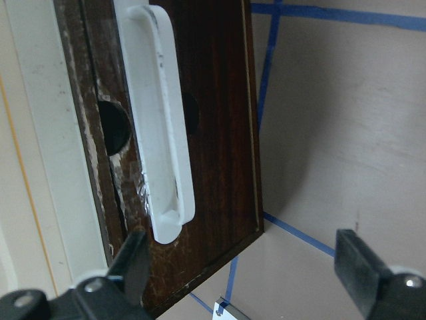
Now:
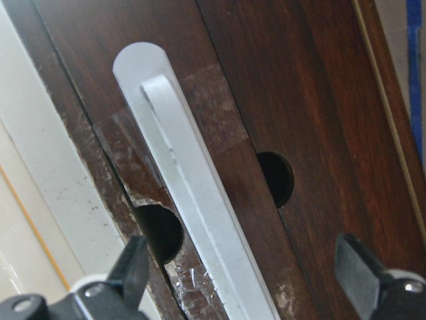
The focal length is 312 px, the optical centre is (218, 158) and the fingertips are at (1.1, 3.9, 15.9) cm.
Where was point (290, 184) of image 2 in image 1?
[197, 121]
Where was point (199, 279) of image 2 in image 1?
[135, 172]
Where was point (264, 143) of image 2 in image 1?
[188, 87]
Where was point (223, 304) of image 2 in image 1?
[148, 194]
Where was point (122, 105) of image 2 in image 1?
[110, 16]
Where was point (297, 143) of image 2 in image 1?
[204, 94]
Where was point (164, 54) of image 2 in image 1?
out of view
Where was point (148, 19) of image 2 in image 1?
out of view
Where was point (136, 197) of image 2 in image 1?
[104, 92]
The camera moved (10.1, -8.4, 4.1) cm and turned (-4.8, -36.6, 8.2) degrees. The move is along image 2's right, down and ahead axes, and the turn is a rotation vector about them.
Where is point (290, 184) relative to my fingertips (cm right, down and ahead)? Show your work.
Same point in image 1: (197, 121)
Lens distortion: small
Corrected for the turn = (197, 121) rotated by (4.8, 36.6, -8.2) degrees = (410, 72)
Parallax in x = 410 - 290 = 120 px
Pixels from centre = 410 - 218 = 192 px
Depth = (focal length · move right - pixels from centre · move ahead) / parallax = (312 · 10.1 - 192 · 4.1) / 120 = (3151.2 - 787.2) / 120 = 2364 / 120 = 19.7 cm
Right of the camera = (x - centre x) · depth / focal length = (290 - 218) · 19.7 / 312 = 4.5 cm
Down from the camera = (y - centre y) · depth / focal length = (184 - 158) · 19.7 / 312 = 1.6 cm
From the fingertips = (right, down, depth) - fingertips = (4.5, 1.6, 19.7) - (1.1, 3.9, 15.9) = (3.4, -2.3, 3.8) cm
If I closed now, would that point be between the fingertips? no
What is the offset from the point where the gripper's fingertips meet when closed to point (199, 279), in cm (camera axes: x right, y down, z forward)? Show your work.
Same point in image 1: (135, 172)
Lens distortion: small
Corrected for the turn = (135, 172) rotated by (4.8, 36.6, -8.2) degrees = (343, 142)
Parallax in x = 343 - 199 = 144 px
Pixels from centre = 343 - 218 = 125 px
Depth = (focal length · move right - pixels from centre · move ahead) / parallax = (312 · 10.1 - 125 · 4.1) / 144 = (3151.2 - 512.5) / 144 = 2638.7 / 144 = 18.3 cm
Right of the camera = (x - centre x) · depth / focal length = (199 - 218) · 18.3 / 312 = -1.1 cm
Down from the camera = (y - centre y) · depth / focal length = (279 - 158) · 18.3 / 312 = 7.1 cm
From the fingertips = (right, down, depth) - fingertips = (-1.1, 7.1, 18.3) - (1.1, 3.9, 15.9) = (-2.2, 3.2, 2.4) cm
If I closed now, would that point be between the fingertips? no
